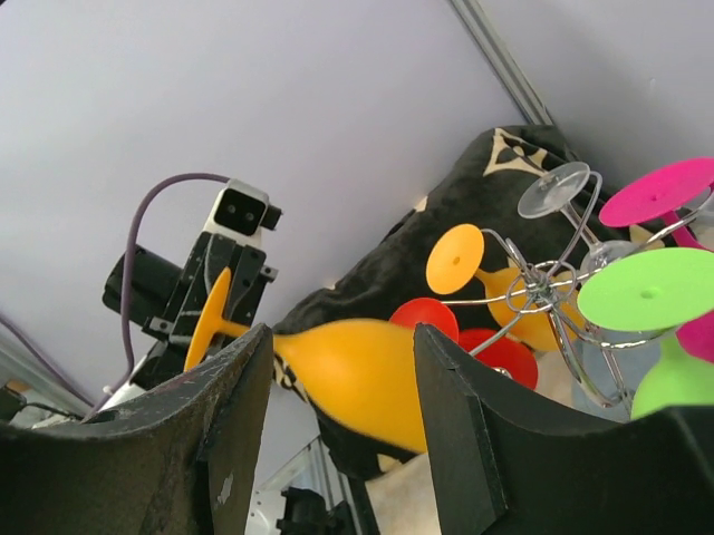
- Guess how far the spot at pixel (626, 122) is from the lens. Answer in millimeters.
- Approximately 681 mm
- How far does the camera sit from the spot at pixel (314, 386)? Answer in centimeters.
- Approximately 28.6 cm
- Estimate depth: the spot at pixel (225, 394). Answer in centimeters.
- Approximately 9.1 cm
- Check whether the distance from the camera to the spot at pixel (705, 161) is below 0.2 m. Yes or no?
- No
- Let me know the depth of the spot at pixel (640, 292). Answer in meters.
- Approximately 0.243 m
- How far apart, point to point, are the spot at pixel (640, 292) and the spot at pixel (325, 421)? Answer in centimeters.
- Approximately 62.7 cm
